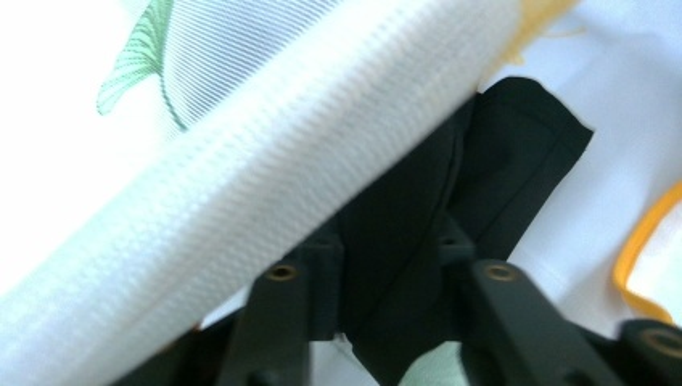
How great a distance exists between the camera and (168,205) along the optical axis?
52 millimetres

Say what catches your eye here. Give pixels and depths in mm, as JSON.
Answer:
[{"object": "black cloth", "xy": [517, 169], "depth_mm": 153}]

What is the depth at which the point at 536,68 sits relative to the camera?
7.64 inches

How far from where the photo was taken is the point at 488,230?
0.148 metres

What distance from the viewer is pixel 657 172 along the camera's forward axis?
6.39 inches

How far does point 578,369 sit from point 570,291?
4.31 inches

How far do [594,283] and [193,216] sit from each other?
153 mm

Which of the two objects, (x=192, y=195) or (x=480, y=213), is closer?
(x=192, y=195)

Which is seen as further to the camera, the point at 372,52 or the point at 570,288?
the point at 570,288

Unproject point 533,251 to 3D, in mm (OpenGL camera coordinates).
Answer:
(77, -23, -139)

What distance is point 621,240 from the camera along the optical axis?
0.146 metres

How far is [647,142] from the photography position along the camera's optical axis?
0.171 m

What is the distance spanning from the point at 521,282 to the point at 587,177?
12.9 centimetres

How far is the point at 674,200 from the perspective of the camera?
15.5 centimetres

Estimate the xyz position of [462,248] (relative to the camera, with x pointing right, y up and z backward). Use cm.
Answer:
(2.6, -1.2, -7.6)

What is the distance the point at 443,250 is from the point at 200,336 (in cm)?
5.0

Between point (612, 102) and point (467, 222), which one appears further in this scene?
point (612, 102)

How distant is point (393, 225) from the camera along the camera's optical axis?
87 millimetres
